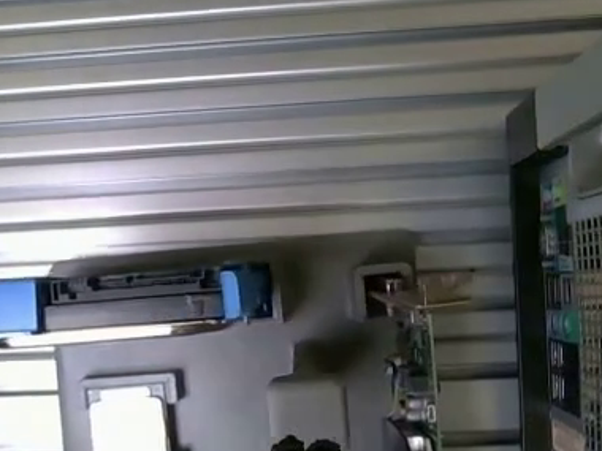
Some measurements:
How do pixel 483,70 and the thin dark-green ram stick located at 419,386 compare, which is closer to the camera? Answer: The thin dark-green ram stick located at 419,386
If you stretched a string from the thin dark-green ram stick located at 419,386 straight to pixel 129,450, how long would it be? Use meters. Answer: 0.166 metres
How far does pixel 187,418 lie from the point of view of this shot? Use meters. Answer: 0.348 metres
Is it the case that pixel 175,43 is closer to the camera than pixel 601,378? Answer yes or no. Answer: No
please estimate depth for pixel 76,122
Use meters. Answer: 0.381 metres
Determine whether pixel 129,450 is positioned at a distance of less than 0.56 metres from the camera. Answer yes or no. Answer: Yes
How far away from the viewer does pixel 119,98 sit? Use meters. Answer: 0.380 metres
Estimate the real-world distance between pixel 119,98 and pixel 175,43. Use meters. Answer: 0.047 metres
